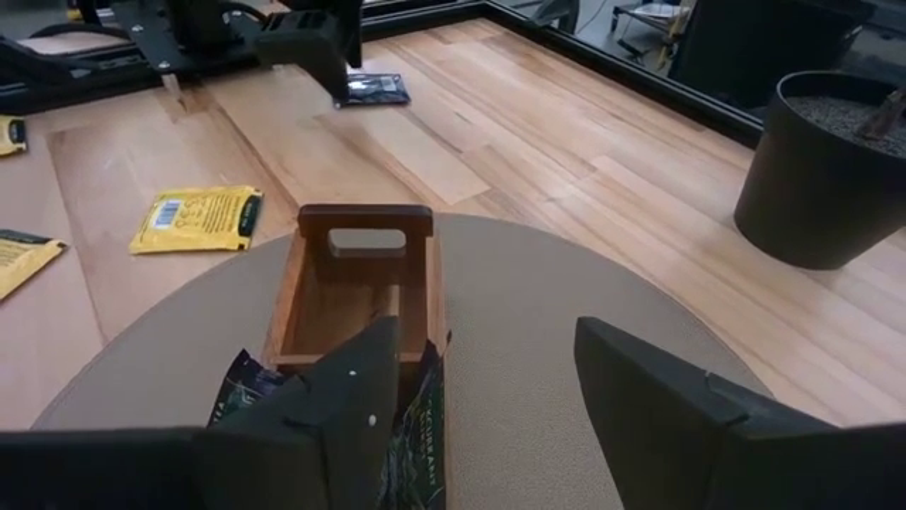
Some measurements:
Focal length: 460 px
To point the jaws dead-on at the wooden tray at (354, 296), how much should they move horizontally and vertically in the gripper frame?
left: 65 millimetres, down: 59 millimetres
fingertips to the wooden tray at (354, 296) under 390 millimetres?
yes
